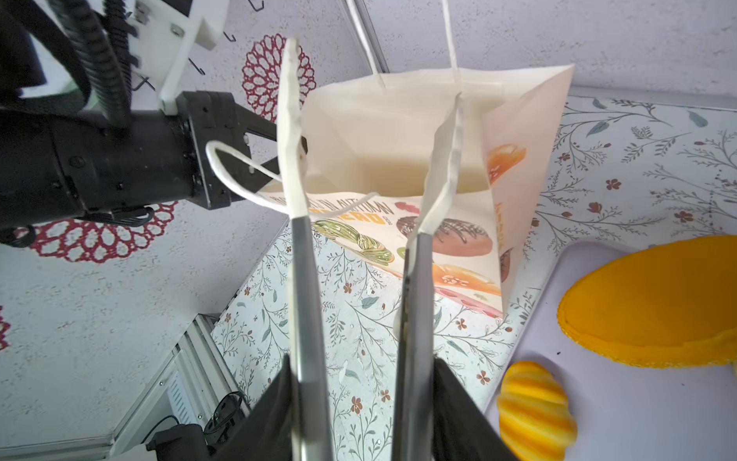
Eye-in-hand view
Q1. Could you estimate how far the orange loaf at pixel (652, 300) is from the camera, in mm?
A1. 249mm

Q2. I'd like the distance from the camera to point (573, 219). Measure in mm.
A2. 359mm

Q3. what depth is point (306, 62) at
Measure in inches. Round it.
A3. 23in

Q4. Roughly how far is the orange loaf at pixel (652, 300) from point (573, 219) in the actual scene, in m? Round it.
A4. 0.13m

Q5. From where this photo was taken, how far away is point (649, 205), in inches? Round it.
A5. 13in

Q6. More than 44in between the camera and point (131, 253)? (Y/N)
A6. N

